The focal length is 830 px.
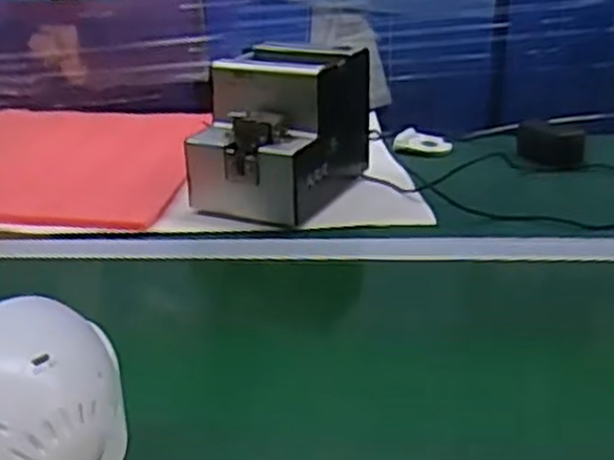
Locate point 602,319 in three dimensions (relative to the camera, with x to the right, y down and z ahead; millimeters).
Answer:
(476, 145, 1352)

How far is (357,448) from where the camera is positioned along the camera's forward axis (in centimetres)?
131.9

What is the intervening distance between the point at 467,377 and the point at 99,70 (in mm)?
745

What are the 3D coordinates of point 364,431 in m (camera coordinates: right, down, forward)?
(0.091, 0.320, 1.319)

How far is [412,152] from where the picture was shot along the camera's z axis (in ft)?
3.45

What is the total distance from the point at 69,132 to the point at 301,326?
466mm

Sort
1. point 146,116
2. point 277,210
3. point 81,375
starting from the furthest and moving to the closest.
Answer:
point 146,116 → point 277,210 → point 81,375

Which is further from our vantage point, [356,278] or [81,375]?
[356,278]

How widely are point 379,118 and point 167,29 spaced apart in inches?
12.69

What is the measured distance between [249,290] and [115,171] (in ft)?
1.12

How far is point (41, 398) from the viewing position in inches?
15.15

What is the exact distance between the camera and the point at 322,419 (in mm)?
1314

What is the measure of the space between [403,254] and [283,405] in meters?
0.56

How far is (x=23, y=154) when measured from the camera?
1.07 meters

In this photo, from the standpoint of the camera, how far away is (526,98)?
3.954 feet

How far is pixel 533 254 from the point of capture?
2.664 feet

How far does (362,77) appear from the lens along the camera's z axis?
0.91 m

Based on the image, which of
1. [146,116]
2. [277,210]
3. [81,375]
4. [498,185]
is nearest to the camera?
[81,375]

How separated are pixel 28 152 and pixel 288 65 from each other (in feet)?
1.45

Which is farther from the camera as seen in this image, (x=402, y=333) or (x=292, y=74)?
(x=402, y=333)

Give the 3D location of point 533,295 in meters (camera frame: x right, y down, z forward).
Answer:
(0.367, 0.107, 1.358)

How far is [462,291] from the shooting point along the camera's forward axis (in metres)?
1.35

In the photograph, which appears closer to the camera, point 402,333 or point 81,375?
point 81,375
